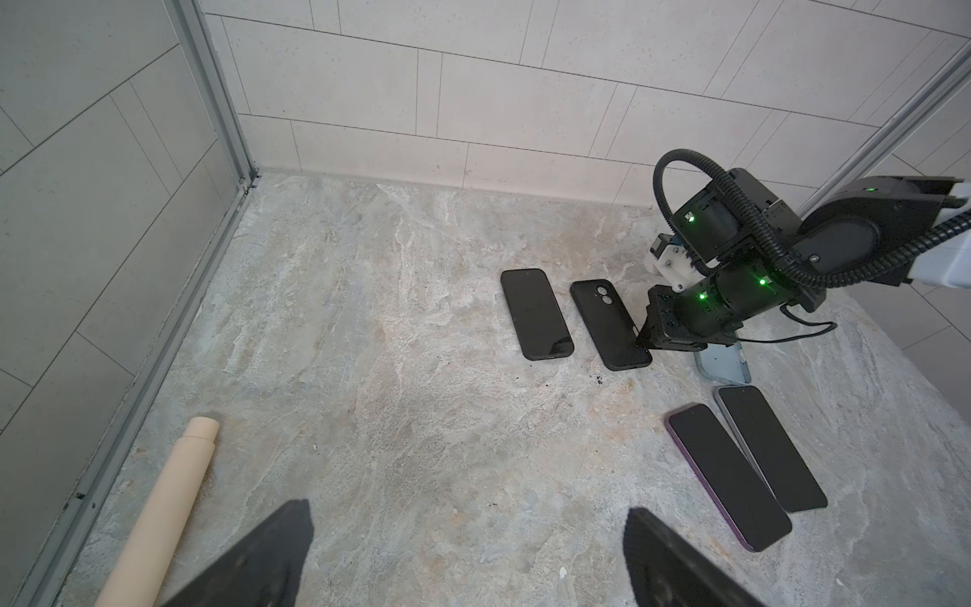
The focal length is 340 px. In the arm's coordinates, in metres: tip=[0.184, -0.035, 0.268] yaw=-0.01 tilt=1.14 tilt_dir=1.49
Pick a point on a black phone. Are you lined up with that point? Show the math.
Black phone: at (536, 312)
Spot straight below the gripper: (419, 585)
Offset right in the picture ≈ 0.145 m
Offset up in the picture ≈ 0.297 m
Picture right, in the arm's axes = (cos(yaw), sin(yaw)) = (cos(-0.01), sin(-0.01)) = (1.000, -0.010)
Picture up, in the arm's axes = (-sin(yaw), cos(yaw)) = (0.010, 1.000)
Move = offset right · picture right + offset up · picture up = 0.145 · (1.000, -0.010) + 0.297 · (0.010, 1.000) = (0.148, 0.296) m
Goal = tip + move = (0.184, -0.035) + (0.148, 0.296) = (0.332, 0.261) m
Length of the move = √(0.148² + 0.296²) = 0.331 m
Lined up (within 0.02 m)? 0.331 ≥ 0.02, so no
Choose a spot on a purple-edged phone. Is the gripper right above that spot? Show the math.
Purple-edged phone: at (727, 476)
Spot straight below the gripper: (419, 585)
Offset right in the picture ≈ 0.351 m
Offset up in the picture ≈ 0.094 m
Picture right, in the arm's axes = (cos(yaw), sin(yaw)) = (cos(-0.01), sin(-0.01)) = (1.000, -0.010)
Picture up, in the arm's axes = (-sin(yaw), cos(yaw)) = (0.010, 1.000)
Move = offset right · picture right + offset up · picture up = 0.351 · (1.000, -0.010) + 0.094 · (0.010, 1.000) = (0.352, 0.090) m
Goal = tip + move = (0.184, -0.035) + (0.352, 0.090) = (0.536, 0.055) m
Length of the move = √(0.352² + 0.090²) = 0.363 m
Lined up (within 0.02 m)? 0.363 ≥ 0.02, so no
